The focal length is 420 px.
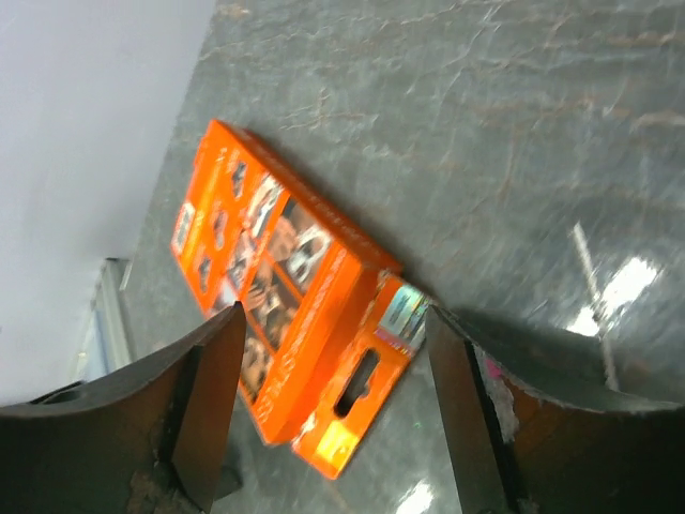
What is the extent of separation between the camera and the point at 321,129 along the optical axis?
0.221 metres

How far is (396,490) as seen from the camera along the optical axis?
0.164m

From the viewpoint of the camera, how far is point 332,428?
0.178 m

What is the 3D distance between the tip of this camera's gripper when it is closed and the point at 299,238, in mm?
50

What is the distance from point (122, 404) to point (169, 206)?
0.343 m

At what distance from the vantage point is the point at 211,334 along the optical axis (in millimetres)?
114

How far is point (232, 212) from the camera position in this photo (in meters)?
0.235

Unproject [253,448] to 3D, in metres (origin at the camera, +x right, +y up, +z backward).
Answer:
(-0.051, -0.111, -0.242)

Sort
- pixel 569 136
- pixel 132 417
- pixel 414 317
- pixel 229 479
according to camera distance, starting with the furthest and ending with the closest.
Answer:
pixel 229 479 → pixel 414 317 → pixel 569 136 → pixel 132 417

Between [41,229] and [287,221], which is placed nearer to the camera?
[287,221]

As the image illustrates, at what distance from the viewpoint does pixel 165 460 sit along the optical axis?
82mm

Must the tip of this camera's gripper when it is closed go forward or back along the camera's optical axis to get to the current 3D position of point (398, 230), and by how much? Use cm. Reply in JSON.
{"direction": "forward", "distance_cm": 2.6}

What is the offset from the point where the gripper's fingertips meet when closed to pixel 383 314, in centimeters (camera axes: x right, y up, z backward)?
(1.9, -0.1, -1.4)

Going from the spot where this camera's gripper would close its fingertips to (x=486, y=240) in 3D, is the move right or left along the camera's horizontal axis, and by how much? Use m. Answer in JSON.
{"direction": "right", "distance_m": 0.053}

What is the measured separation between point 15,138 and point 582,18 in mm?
473

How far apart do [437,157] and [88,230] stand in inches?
18.71

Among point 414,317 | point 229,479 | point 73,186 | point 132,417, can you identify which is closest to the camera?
point 132,417

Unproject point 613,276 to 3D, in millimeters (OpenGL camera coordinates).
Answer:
(76, -5, -115)

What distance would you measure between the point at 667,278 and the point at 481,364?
5.6 cm

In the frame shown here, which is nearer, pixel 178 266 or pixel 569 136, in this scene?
pixel 569 136

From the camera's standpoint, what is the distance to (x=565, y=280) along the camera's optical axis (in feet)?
0.409

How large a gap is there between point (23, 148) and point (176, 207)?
180mm

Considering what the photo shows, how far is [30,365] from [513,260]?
692 millimetres

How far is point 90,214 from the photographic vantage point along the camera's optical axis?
0.483 meters

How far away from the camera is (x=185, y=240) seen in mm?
282

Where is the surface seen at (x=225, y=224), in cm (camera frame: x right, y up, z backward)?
(-6.6, 1.9, -24.0)

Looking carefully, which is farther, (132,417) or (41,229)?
(41,229)
